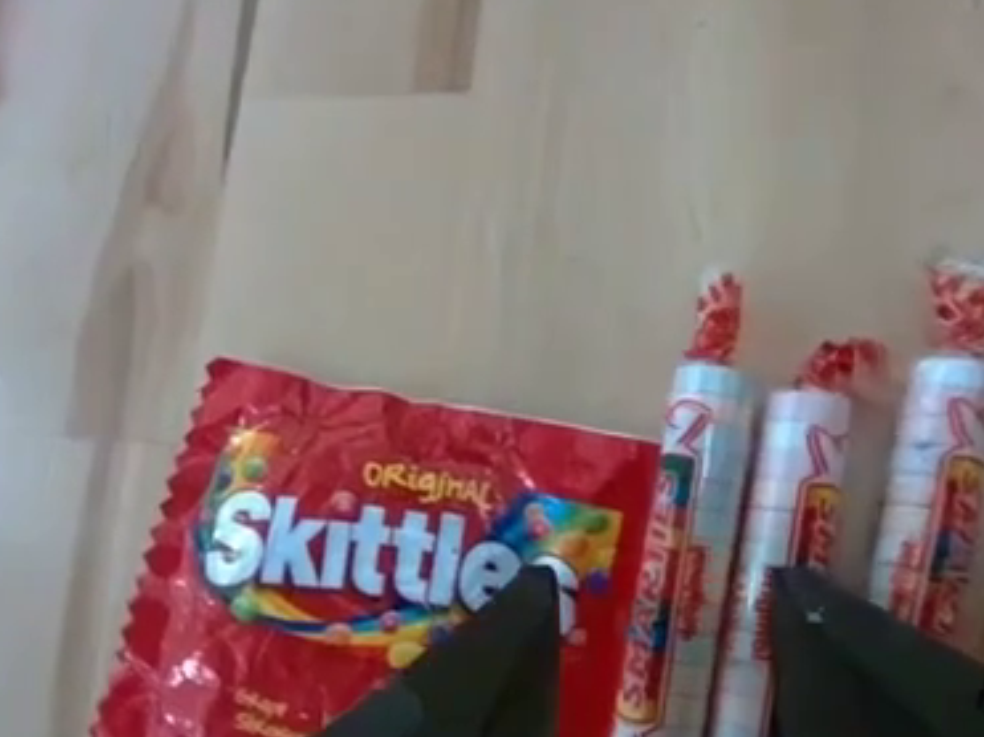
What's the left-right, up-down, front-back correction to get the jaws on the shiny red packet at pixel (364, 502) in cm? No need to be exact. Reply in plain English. 4 centimeters to the left, 0 centimeters up and 2 centimeters forward from the fingertips.
